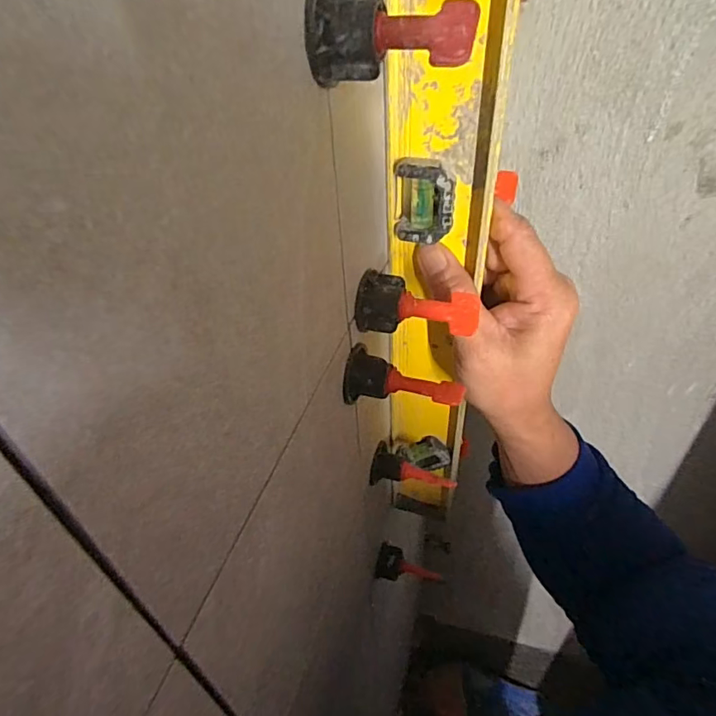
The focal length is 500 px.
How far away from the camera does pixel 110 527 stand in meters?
0.105

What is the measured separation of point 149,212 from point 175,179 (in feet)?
0.036

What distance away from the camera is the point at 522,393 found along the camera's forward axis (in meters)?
0.288

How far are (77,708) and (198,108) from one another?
129 millimetres

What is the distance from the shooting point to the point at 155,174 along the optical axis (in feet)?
0.328

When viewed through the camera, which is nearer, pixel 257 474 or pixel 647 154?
pixel 257 474

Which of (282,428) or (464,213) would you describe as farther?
(464,213)

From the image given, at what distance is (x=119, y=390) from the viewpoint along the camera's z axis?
0.101m

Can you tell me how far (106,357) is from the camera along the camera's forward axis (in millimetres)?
96

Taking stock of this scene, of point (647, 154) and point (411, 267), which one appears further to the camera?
point (647, 154)

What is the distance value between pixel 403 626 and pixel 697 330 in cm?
84.0

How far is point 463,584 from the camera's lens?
1.165m

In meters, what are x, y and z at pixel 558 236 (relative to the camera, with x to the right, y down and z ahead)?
(0.202, -0.123, 0.503)

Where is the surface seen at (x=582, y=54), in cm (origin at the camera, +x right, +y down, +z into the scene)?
(18.0, -24.3, 40.1)

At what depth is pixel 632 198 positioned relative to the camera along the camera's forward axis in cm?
46.2

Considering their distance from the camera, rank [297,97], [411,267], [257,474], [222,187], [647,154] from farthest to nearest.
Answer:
[647,154], [411,267], [257,474], [297,97], [222,187]

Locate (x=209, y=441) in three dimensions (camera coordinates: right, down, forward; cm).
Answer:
(-4.1, 2.3, 13.8)

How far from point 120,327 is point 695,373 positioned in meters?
0.634

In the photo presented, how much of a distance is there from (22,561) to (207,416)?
5.5cm

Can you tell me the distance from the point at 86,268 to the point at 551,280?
0.232 metres

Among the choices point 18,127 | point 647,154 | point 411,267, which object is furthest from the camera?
point 647,154

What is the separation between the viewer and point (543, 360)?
277 mm

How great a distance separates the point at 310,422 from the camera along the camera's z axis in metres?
0.215
